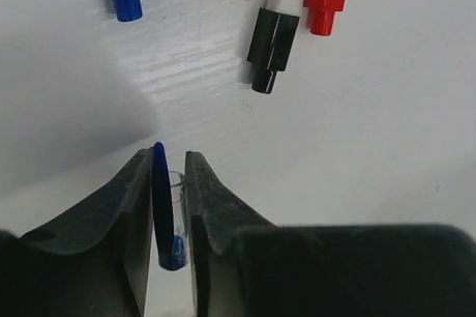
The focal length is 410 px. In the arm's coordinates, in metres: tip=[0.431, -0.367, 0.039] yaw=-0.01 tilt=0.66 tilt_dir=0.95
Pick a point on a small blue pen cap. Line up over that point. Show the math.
Small blue pen cap: pixel (162, 199)
Where the gripper would land: (153, 138)
Error right in the picture ≈ -0.010 m, ignoring height (the point only appears right of the landing spot because of the viewpoint)
Error up in the picture ≈ -0.005 m
Picture right, in the arm's axes = (cos(yaw), sin(yaw)) = (cos(-0.01), sin(-0.01)) = (1.000, -0.010)
Picture up, in the arm's axes = (-sin(yaw), cos(yaw)) = (0.010, 1.000)
Move = error right · picture right + error up · picture up = -0.010 · (1.000, -0.010) + (-0.005) · (0.010, 1.000) = (-0.010, -0.005) m
New position = tip + move = (0.431, -0.367) + (-0.010, -0.005) = (0.421, -0.372) m
Length of the move = √((-0.010)² + (-0.005)²) = 0.011 m
Already lined up (within 0.02 m)? 0.011 < 0.02, so yes
